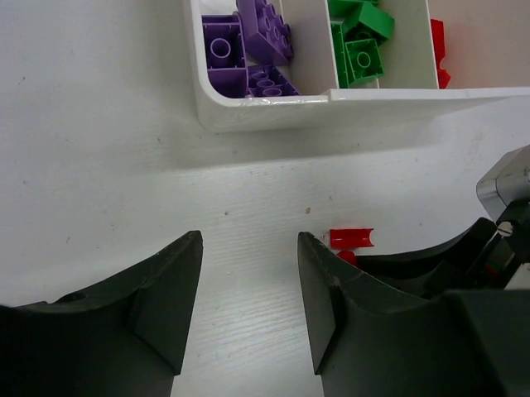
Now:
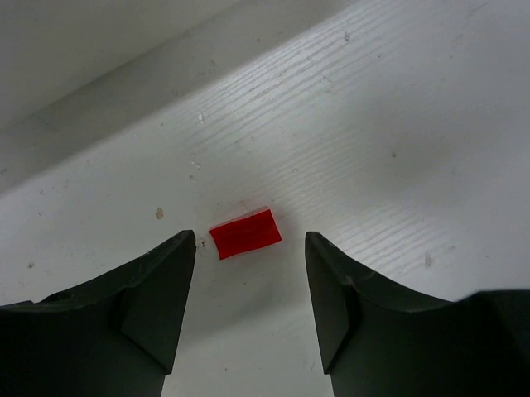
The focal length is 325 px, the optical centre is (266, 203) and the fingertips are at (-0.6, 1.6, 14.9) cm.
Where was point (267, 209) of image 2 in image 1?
[371, 228]
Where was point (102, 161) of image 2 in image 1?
[289, 170]
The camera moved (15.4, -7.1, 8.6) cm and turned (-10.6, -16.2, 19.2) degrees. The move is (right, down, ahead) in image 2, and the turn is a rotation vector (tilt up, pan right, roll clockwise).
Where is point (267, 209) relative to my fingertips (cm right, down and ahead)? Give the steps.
In image 1: (371, 228)
Lens distortion: small
Without the rotation = (371, 228) rotated by (10.6, 16.2, -19.2) degrees = (479, 108)
Shift in x = 479 - 267 = 212 px
Pixels from centre = 479 - 266 = 213 px
Depth = (focal length × move right - pixels from centre × move ahead) / shift = (325 × 15.4 - 213 × 8.6) / 212 = (5005 - 1831.8) / 212 = 3173.2 / 212 = 15.0 cm
Right of the camera = (x - centre x) × depth / focal length = (267 - 266) × 15.0 / 325 = 0.0 cm
Down from the camera = (y - centre y) × depth / focal length = (209 - 203) × 15.0 / 325 = 0.3 cm
From the fingertips = (right, down, depth) - fingertips = (0.0, 0.3, 15.0) - (-0.6, 1.6, 14.9) = (0.6, -1.3, 0.1) cm
Would the fingertips close on that exact spot? maybe
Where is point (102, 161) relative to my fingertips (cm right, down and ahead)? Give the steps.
In image 1: (289, 170)
Lens distortion: small
Without the rotation = (289, 170) rotated by (10.6, 16.2, -19.2) degrees = (363, 82)
Shift in x = 363 - 102 = 261 px
Pixels from centre = 363 - 266 = 97 px
Depth = (focal length × move right - pixels from centre × move ahead) / shift = (325 × 15.4 - 97 × 8.6) / 261 = (5005 - 834.2) / 261 = 4170.8 / 261 = 16.0 cm
Right of the camera = (x - centre x) × depth / focal length = (102 - 266) × 16.0 / 325 = -8.1 cm
Down from the camera = (y - centre y) × depth / focal length = (161 - 203) × 16.0 / 325 = -2.1 cm
From the fingertips = (right, down, depth) - fingertips = (-8.1, -2.1, 16.0) - (-0.6, 1.6, 14.9) = (-7.5, -3.7, 1.1) cm
Would the fingertips close on that exact spot? no
